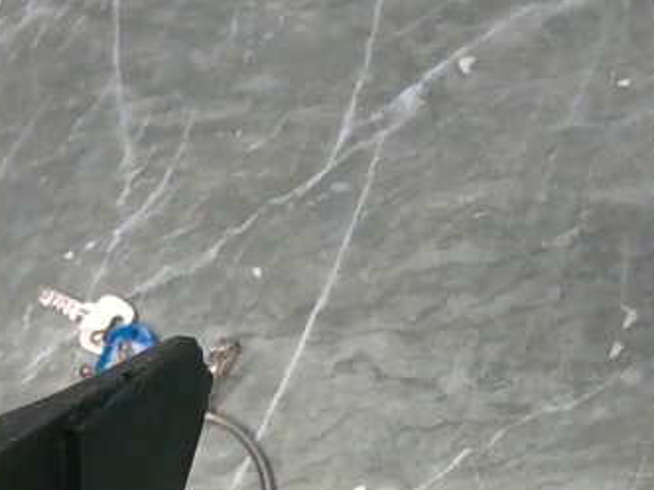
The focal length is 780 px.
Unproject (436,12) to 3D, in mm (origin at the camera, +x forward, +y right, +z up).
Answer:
(390, 55, 117)

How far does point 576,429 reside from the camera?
29.4cm

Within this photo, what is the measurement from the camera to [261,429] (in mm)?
329

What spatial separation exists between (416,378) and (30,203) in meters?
0.21

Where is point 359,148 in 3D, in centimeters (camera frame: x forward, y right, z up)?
(36.9, 1.6, 4.5)

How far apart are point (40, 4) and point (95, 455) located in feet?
1.31

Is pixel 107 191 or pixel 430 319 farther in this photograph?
pixel 107 191

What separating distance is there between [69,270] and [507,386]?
0.21m

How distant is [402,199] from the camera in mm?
353

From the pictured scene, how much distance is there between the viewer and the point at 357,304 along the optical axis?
0.34 m

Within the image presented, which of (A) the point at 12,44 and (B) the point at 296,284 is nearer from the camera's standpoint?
(B) the point at 296,284

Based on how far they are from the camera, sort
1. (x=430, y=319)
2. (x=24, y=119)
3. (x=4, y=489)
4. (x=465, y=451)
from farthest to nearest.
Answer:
(x=24, y=119) > (x=430, y=319) > (x=465, y=451) > (x=4, y=489)

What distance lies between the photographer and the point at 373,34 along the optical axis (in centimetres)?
39.3

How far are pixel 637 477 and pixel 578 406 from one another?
0.04 m

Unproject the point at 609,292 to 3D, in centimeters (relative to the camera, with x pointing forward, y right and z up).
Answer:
(31.2, 11.8, -2.0)

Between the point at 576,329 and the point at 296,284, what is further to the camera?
the point at 296,284

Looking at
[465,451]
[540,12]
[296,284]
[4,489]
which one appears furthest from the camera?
[540,12]

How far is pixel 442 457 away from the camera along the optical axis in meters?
0.30

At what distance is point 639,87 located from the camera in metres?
0.34

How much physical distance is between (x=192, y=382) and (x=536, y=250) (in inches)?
8.36

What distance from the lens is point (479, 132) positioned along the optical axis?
0.36m

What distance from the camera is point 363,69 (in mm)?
387

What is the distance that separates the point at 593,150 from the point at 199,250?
0.19m
